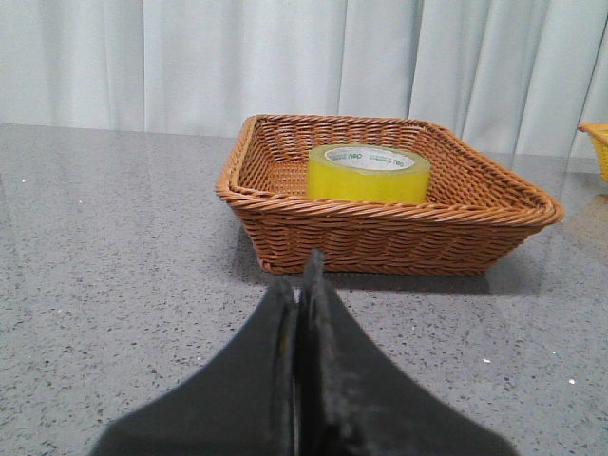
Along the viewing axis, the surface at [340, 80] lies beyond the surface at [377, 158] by 282 mm.
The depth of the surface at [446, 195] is 467 mm.
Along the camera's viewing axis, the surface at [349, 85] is 746 mm out.
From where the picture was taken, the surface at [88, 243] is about 376 mm away.
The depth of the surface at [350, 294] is 324 mm.
